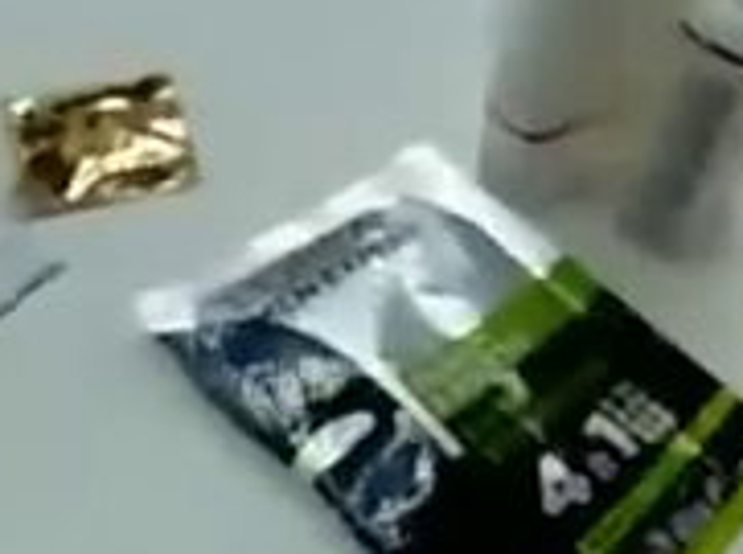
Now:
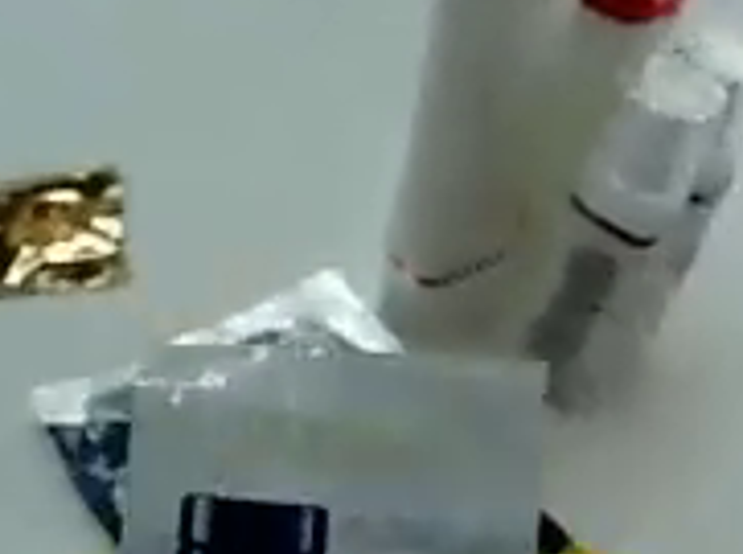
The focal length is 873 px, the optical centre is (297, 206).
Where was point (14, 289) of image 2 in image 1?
[77, 203]
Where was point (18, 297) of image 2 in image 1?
[83, 211]
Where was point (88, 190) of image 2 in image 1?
[137, 96]
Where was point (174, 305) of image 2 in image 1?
[258, 199]
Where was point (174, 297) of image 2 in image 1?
[254, 192]
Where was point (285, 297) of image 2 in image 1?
[378, 175]
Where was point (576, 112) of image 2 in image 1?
out of view
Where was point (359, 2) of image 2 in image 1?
out of view
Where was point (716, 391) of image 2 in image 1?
out of view
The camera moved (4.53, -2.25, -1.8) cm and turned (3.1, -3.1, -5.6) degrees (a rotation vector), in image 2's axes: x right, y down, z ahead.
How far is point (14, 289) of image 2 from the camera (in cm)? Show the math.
Match in image 1: (77, 203)
Lens distortion: too large to triangulate
Depth by eye ≈ 29.8 cm
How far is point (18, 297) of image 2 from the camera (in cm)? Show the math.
Match in image 1: (83, 211)
Lens distortion: too large to triangulate
Depth by eye ≈ 29.6 cm
